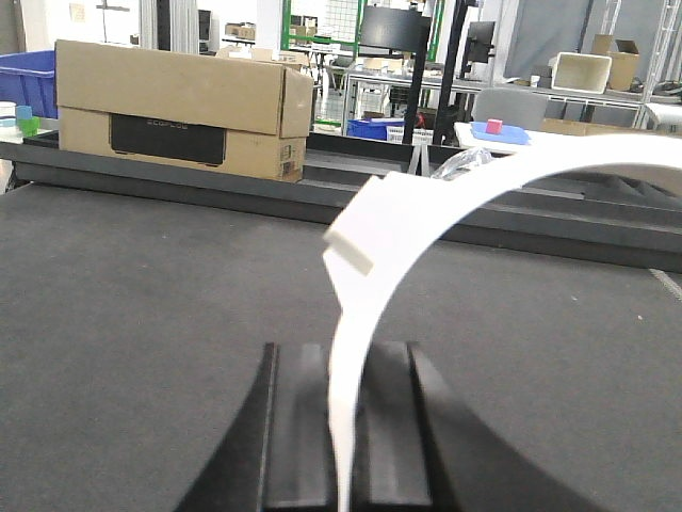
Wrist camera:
So is the spot at (535,196) further from the camera than 300 centimeters, would you say? Reply YES or NO. -> NO.
Find the distance between the spot at (638,393) and the camera. Report lengths in centimeters. Just the number. -> 62.1
Looking at this photo, would you say the spot at (466,348) is nearer to the camera than the spot at (492,464)? Reply YES or NO. -> NO.
